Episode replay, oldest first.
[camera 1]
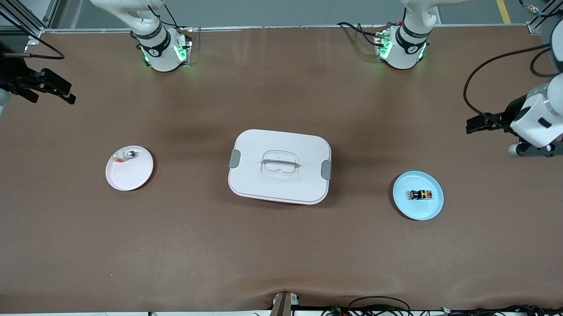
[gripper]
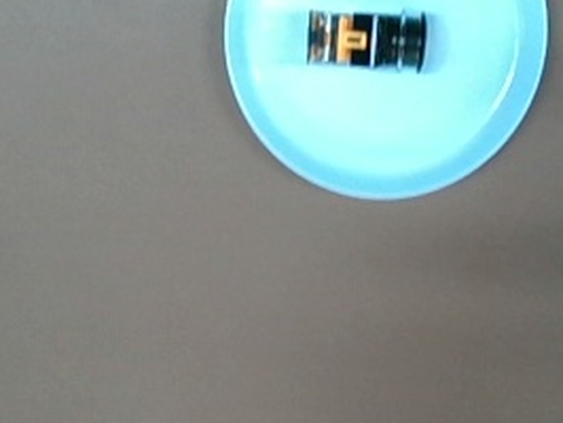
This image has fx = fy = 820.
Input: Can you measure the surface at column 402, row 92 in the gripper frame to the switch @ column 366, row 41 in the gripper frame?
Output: 48 mm
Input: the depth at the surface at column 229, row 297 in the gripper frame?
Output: 548 mm
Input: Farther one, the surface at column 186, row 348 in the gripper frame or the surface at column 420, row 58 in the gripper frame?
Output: the surface at column 186, row 348 in the gripper frame
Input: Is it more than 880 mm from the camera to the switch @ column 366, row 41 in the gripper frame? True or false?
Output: false
